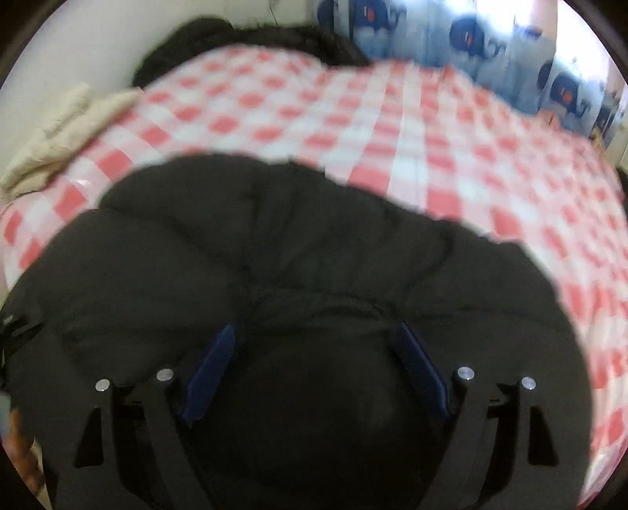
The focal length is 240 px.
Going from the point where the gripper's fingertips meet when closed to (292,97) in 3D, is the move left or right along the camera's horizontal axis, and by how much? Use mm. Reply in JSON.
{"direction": "left", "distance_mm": 60}

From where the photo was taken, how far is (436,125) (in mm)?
454

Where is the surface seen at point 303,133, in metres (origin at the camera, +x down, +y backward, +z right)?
(-0.254, -0.430, -0.022)

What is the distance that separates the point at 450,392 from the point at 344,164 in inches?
13.94

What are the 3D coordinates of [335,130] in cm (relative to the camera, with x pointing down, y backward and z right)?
(-26.7, -43.8, 4.0)

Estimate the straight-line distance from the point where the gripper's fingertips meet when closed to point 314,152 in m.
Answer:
0.342

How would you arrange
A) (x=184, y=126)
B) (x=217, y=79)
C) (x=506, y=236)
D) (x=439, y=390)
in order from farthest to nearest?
1. (x=217, y=79)
2. (x=184, y=126)
3. (x=506, y=236)
4. (x=439, y=390)

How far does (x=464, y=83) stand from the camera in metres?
0.503

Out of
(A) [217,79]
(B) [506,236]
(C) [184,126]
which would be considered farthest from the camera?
(A) [217,79]

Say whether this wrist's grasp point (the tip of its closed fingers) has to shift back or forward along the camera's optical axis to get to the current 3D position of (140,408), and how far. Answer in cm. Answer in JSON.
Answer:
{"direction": "back", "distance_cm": 7.6}

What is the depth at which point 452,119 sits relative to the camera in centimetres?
47.5

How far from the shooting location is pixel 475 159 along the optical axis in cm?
37.6

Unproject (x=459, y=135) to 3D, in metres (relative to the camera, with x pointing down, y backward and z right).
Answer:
(-0.293, -0.432, 0.332)

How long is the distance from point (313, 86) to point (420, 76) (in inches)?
15.27

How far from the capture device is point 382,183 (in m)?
0.329

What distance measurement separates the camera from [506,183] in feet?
1.096

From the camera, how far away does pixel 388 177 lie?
33.9 cm

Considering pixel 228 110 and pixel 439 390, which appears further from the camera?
pixel 228 110

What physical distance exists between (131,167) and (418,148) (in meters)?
0.539

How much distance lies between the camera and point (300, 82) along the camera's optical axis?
1.840ft

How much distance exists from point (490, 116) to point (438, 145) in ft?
1.050

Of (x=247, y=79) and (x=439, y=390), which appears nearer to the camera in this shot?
(x=439, y=390)

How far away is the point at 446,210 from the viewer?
0.299 m

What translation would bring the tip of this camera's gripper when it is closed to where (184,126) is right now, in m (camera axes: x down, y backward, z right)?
(-0.338, -0.287, -0.290)

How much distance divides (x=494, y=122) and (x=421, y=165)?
407 millimetres

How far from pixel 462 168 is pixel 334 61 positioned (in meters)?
0.640
